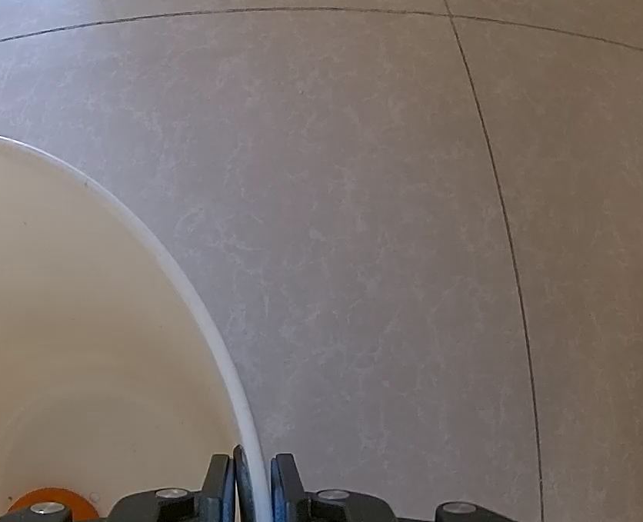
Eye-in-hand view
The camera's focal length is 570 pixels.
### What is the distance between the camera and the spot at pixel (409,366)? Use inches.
13.4 in.

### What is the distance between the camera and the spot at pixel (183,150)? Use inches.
14.8 in.

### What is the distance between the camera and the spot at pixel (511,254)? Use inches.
14.6 in.

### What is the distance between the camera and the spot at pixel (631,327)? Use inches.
14.4 in.

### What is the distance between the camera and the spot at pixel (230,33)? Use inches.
16.3 in.

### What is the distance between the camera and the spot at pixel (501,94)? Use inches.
16.5 in.

